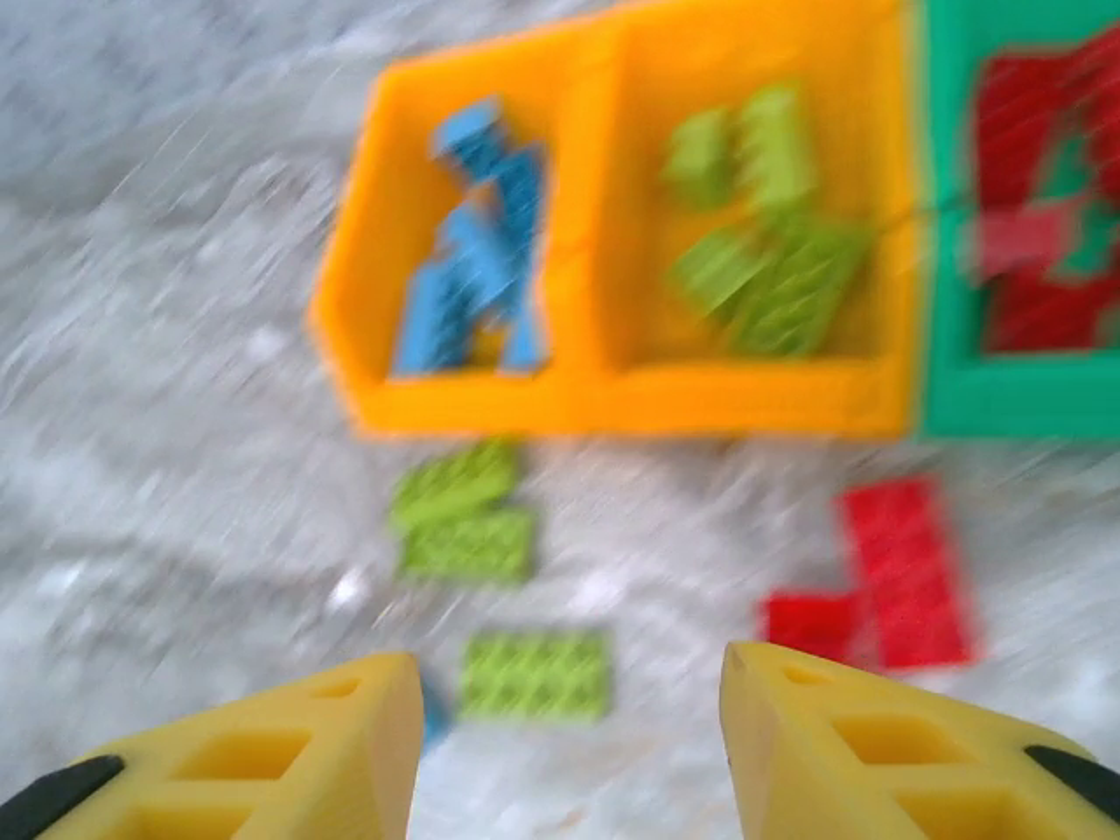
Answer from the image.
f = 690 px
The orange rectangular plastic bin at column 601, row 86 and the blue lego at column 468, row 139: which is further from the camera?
The blue lego is deeper.
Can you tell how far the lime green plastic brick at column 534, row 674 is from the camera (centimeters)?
Estimated at 27.9cm.
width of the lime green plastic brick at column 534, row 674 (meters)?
Best guess: 0.032m.
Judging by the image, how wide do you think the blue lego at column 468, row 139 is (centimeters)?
roughly 3.4cm
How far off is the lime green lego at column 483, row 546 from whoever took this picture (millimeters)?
305mm or so.
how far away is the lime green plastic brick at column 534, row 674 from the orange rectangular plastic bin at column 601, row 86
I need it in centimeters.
About 24.3cm apart.
